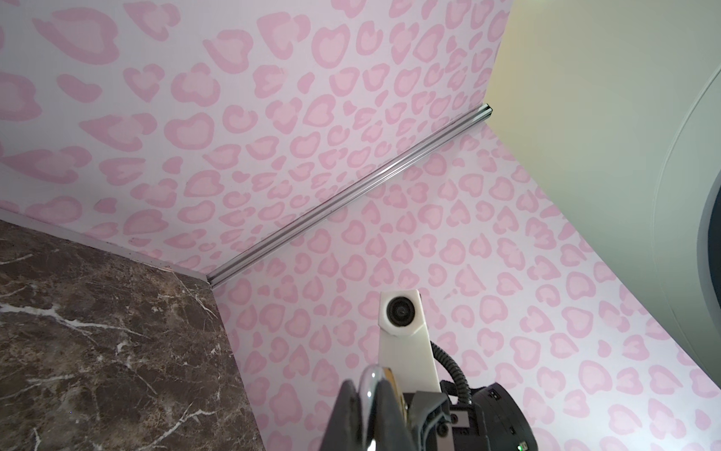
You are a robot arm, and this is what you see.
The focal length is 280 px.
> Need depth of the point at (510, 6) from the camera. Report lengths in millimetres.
650 millimetres
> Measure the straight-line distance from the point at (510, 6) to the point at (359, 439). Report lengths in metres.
0.84 metres
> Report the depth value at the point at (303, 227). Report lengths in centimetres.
84 centimetres
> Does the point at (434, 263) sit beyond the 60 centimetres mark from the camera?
yes
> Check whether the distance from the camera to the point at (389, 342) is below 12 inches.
yes
